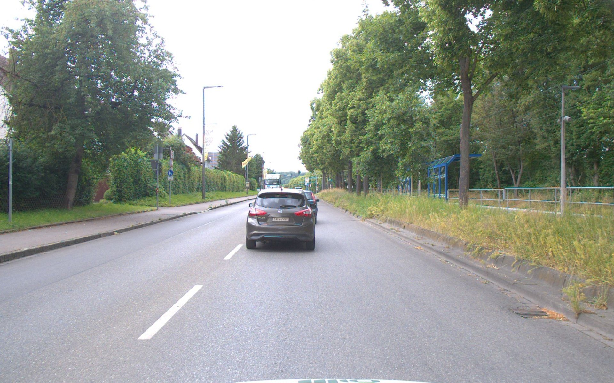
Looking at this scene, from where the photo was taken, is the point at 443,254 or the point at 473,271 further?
the point at 443,254

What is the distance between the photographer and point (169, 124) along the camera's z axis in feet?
88.6

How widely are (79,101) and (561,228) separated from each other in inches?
869

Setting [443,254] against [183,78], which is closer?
[443,254]

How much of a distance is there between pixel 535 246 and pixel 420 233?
7.88m

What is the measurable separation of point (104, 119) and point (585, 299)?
21895mm

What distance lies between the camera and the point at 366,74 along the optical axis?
58.8 feet

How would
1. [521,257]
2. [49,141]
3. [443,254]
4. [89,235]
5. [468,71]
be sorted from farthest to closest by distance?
1. [49,141]
2. [468,71]
3. [89,235]
4. [443,254]
5. [521,257]

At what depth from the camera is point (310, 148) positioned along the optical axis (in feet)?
237

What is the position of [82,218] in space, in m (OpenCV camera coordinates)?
(-9.68, 1.19, 21.73)

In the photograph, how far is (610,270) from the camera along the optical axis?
674 cm

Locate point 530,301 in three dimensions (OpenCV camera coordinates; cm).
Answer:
(319, 157, 755)

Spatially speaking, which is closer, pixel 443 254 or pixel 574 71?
pixel 574 71

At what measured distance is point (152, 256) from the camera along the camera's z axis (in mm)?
12093

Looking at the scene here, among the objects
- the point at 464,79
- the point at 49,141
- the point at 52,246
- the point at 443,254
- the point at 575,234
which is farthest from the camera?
the point at 49,141

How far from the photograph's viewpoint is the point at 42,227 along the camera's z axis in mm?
18072

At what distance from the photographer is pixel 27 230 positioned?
55.6 ft

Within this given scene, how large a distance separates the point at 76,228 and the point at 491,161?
4615cm

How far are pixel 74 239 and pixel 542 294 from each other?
12897 millimetres

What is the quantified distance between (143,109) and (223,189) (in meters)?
50.9

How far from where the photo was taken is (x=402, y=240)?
648 inches

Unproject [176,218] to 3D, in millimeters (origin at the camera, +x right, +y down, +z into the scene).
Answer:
(-7178, 1531, 27262)

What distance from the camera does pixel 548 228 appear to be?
866 centimetres
